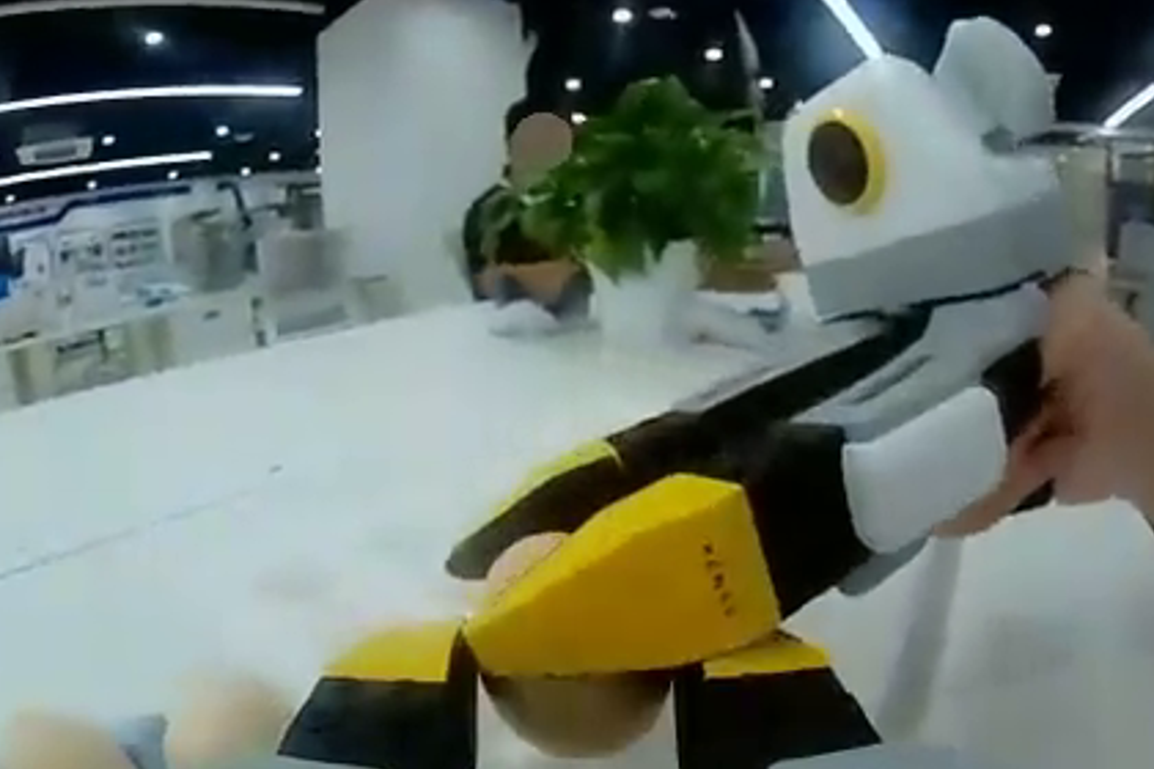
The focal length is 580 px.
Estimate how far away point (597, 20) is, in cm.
396.0
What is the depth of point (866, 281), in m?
0.137
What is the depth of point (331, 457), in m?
0.416
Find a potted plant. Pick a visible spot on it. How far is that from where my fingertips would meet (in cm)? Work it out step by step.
Where the fingertips would meet: pixel (549, 576), depth ~ 12.4 cm
Potted plant: pixel (644, 190), depth ~ 64.4 cm
Ahead = object depth - fingertip depth = 64.4 - 12.4 = 52.0 cm
Right of the fingertips ~ 9.8 cm
Down from the fingertips ~ -23.4 cm
Total distance = sqrt(ahead**2 + right**2 + down**2) = sqrt(52.0**2 + 9.8**2 + (-23.4)**2) = 57.9 cm
